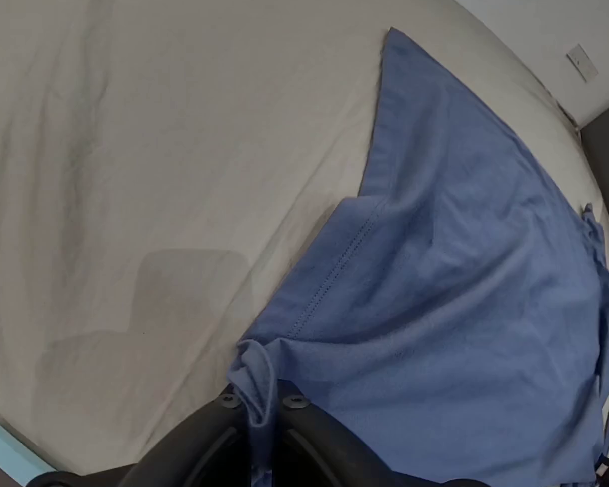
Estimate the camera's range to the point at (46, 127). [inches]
4.4 in.
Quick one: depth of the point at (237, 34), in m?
0.183 m.
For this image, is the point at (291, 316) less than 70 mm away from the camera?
No.
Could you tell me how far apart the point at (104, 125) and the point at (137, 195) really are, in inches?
2.1 in.
